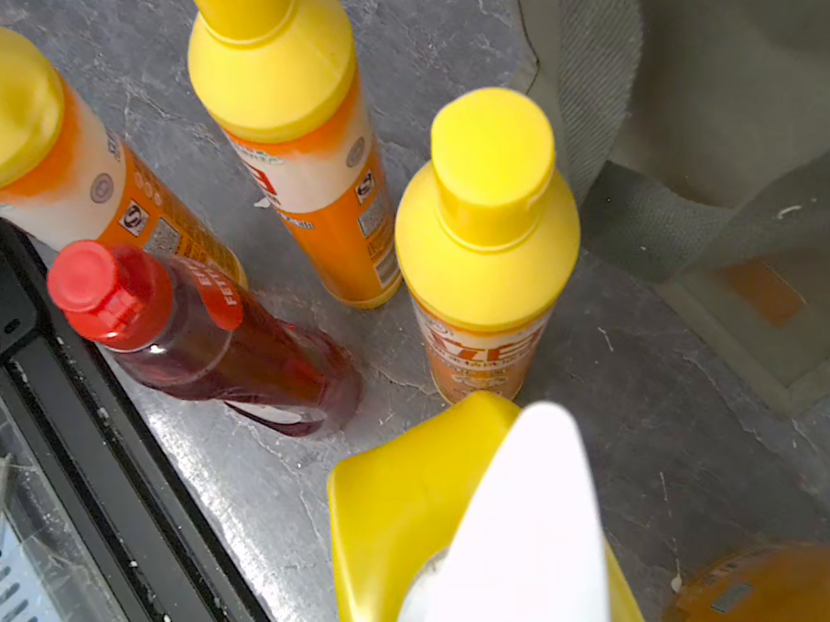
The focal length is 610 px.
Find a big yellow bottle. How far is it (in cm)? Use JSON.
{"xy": [273, 46], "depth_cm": 17.9}
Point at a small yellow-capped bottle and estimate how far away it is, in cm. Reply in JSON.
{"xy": [486, 209], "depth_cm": 13.7}
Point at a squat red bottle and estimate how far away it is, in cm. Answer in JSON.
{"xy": [188, 332], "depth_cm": 20.3}
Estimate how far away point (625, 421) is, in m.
0.355
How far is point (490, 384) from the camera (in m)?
0.251
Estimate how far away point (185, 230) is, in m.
0.299
